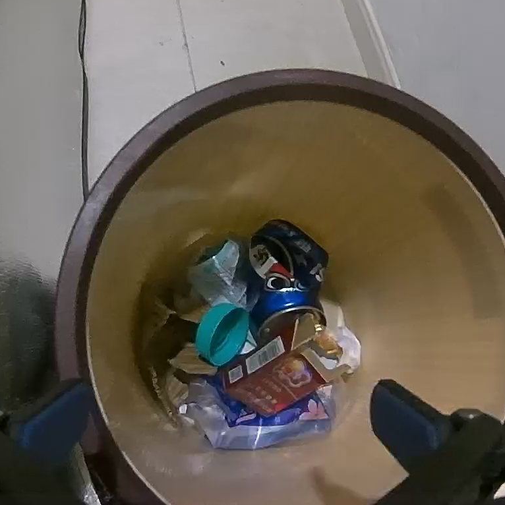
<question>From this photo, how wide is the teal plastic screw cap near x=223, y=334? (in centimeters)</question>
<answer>4.1 cm</answer>
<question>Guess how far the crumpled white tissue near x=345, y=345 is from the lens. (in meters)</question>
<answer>0.418 m</answer>
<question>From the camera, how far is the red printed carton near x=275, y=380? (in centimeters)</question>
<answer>37.6 cm</answer>
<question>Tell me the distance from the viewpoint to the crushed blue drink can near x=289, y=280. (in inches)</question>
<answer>15.0 in</answer>
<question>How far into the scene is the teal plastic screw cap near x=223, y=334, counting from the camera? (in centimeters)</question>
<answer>38.6 cm</answer>
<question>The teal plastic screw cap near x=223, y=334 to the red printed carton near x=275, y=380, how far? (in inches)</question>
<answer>2.1 in</answer>
